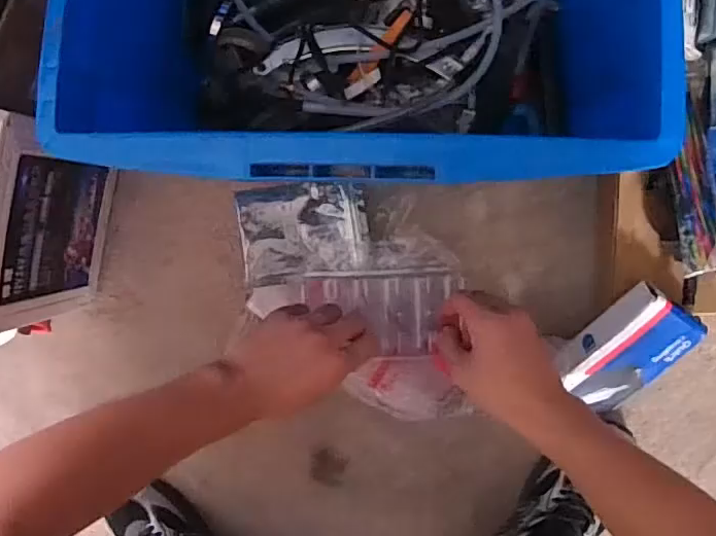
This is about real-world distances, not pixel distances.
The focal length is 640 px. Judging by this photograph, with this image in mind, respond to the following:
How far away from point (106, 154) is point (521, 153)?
25.3 cm

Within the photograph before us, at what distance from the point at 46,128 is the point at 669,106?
0.40 meters

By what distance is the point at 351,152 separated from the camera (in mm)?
373

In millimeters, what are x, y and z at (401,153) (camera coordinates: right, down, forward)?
(26, -68, 370)

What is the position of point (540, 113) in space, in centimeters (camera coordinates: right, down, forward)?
(17.6, -14.6, 58.2)

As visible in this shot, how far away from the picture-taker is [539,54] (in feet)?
1.93

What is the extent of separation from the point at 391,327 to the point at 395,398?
0.09m

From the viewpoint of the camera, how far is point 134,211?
0.69 metres

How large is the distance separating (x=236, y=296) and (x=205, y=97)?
0.709 ft

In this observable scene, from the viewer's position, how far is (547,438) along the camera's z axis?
19.27 inches

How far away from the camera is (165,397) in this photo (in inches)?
17.38

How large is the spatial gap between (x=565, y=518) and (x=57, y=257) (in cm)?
57.7

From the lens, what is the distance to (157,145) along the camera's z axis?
1.212 feet

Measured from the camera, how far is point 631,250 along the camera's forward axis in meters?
0.61

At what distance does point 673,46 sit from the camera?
33.8cm

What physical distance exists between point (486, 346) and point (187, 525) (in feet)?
1.35

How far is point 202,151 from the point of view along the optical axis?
0.37 m

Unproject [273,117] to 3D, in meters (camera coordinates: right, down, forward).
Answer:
(-0.082, -0.144, 0.601)
